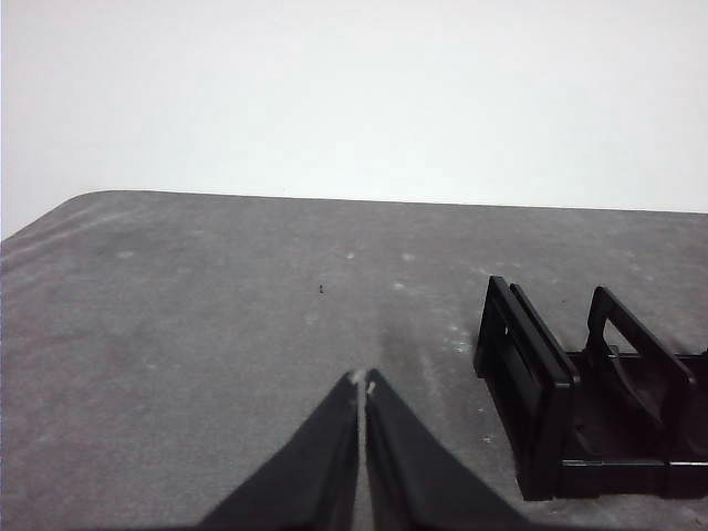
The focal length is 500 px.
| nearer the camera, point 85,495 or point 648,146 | point 85,495 |
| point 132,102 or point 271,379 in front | point 271,379 |
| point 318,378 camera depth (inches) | 14.2 |
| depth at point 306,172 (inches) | 29.0 |
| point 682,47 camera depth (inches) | 26.2 |
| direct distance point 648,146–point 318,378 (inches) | 24.6 |
